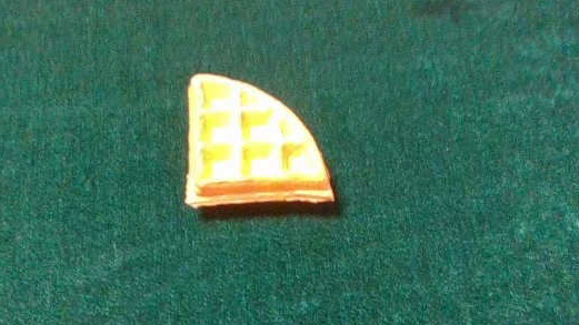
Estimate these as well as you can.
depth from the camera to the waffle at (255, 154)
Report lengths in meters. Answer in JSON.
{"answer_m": 0.392}
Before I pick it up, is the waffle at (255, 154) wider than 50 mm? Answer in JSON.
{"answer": true}
